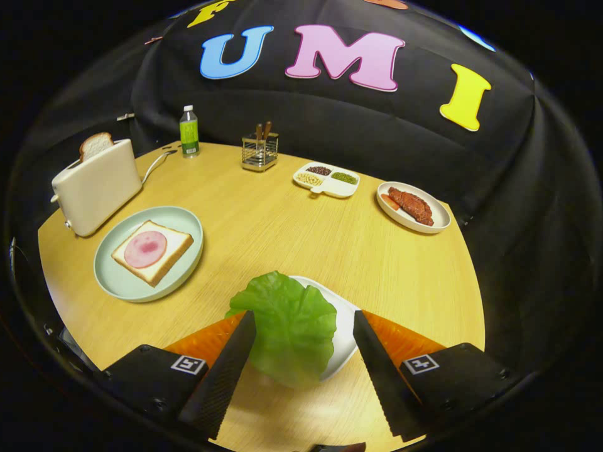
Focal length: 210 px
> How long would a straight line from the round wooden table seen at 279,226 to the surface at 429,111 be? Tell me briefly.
Close to 24 inches.
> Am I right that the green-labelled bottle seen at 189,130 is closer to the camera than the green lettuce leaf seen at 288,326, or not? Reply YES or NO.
NO.
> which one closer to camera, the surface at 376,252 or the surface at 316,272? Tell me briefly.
The surface at 316,272 sits closer.
